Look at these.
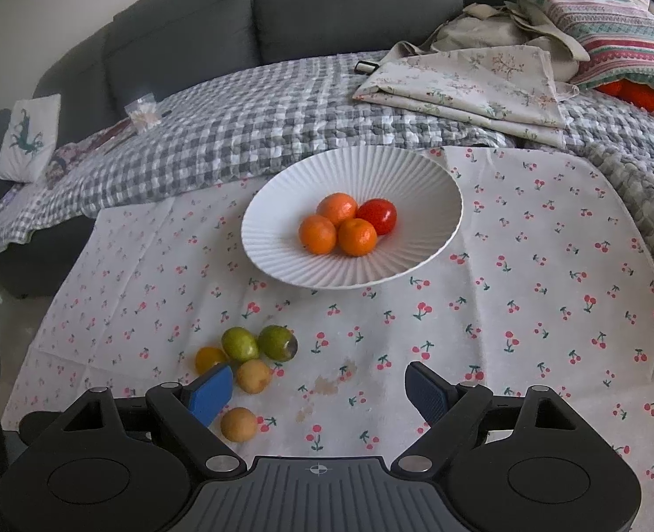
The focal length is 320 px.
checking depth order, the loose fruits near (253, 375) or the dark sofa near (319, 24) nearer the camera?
the loose fruits
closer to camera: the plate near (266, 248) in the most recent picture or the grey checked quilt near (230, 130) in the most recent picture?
the plate
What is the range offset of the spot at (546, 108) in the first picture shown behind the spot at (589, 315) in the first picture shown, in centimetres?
13.8cm
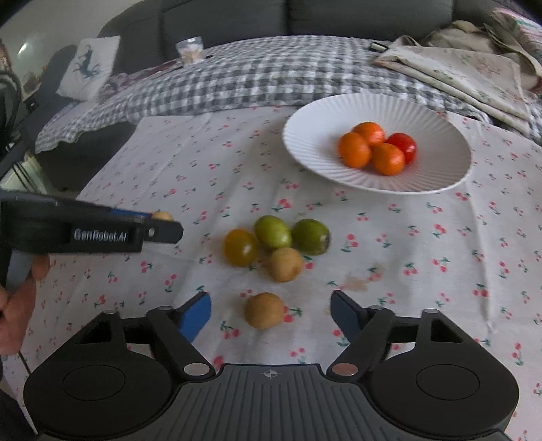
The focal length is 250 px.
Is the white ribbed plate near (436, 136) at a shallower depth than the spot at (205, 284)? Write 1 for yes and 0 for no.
0
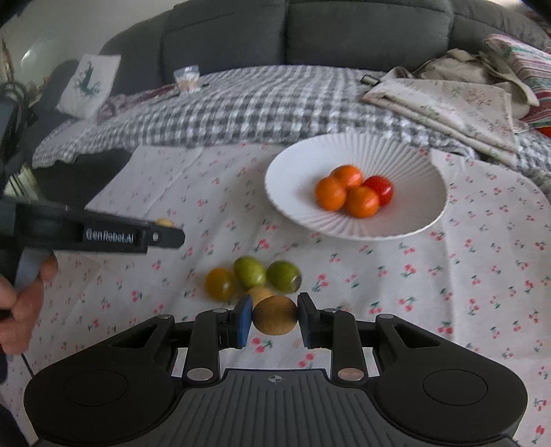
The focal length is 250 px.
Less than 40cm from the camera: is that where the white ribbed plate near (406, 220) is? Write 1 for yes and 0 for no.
1
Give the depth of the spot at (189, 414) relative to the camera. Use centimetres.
4.2cm
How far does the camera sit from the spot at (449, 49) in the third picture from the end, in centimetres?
50.8cm
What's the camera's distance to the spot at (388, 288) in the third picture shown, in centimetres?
21.5cm
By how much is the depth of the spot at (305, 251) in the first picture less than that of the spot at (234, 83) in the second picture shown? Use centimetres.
9.2cm
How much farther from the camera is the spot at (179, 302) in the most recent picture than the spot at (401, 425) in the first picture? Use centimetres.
3.5cm
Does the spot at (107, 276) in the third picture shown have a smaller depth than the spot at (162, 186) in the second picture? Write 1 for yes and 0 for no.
1
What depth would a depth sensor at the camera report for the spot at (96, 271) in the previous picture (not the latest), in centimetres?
24.3cm
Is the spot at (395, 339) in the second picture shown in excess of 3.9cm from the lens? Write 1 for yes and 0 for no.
1
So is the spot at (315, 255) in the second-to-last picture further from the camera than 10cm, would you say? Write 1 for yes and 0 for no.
1
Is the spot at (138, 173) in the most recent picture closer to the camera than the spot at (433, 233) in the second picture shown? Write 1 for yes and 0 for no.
0
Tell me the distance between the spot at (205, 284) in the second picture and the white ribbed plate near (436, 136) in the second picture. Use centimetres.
30.3cm
